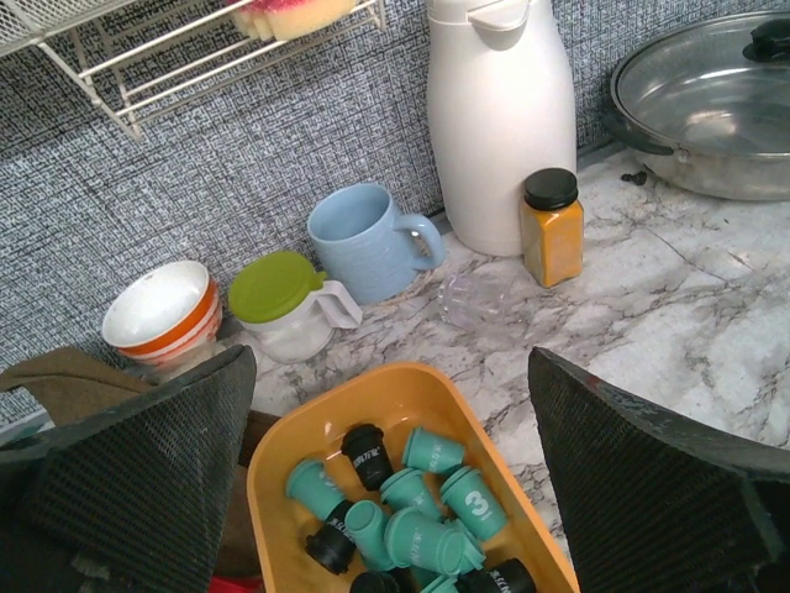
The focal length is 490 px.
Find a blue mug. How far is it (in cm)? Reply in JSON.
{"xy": [368, 252], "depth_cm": 45.6}
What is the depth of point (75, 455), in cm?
7.1
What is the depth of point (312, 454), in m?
0.392
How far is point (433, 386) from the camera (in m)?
0.364
